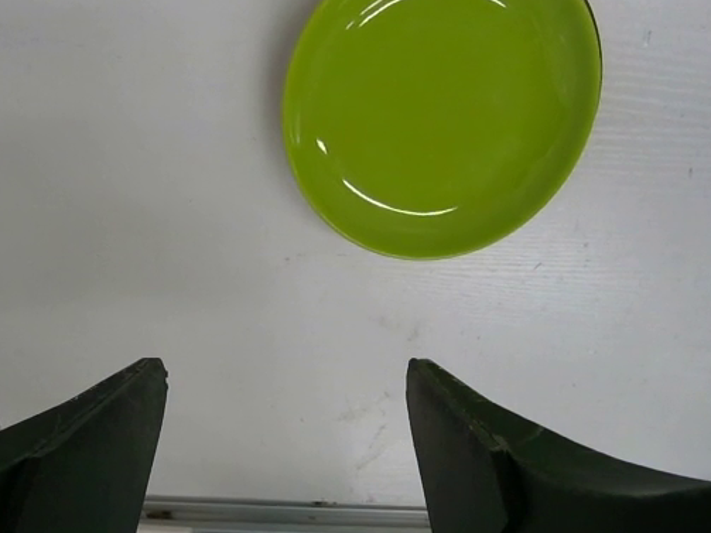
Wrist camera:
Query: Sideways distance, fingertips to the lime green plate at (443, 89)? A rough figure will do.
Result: 75 mm to the right, more or less.
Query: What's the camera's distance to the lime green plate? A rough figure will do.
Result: Roughly 269 mm from the viewpoint.
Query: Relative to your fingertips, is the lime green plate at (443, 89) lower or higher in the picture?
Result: In the picture, the lime green plate at (443, 89) appears higher than the fingertips.
